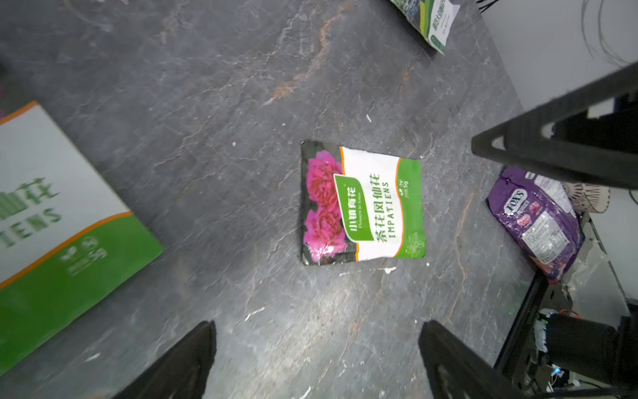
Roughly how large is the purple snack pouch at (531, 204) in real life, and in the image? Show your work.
Physical span ≈ 15.8 cm
Opposite edges: (503, 171), (575, 256)
Span in pixels = √((575 - 503)² + (256 - 171)²) = 111 px
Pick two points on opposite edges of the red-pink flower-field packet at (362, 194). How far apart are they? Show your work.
Physical span ≈ 10.2 cm
Opposite edges: (362, 151), (364, 260)
Span in pixels = √((364 - 362)² + (260 - 151)²) = 109 px
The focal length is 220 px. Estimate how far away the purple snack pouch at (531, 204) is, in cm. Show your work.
Depth = focal length × physical span / span in pixels = 220 × 15.8 / 111 = 31.3 cm
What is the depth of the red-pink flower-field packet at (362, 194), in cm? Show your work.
Depth = focal length × physical span / span in pixels = 220 × 10.2 / 109 = 20.6 cm
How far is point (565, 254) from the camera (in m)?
0.323
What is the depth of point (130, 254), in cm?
13.9
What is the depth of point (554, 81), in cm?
39.4
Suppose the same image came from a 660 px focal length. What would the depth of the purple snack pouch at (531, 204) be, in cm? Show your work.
Depth = focal length × physical span / span in pixels = 660 × 15.8 / 111 = 93.9 cm
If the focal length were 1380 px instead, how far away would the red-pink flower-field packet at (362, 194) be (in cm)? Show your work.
Depth = focal length × physical span / span in pixels = 1380 × 10.2 / 109 = 129.1 cm
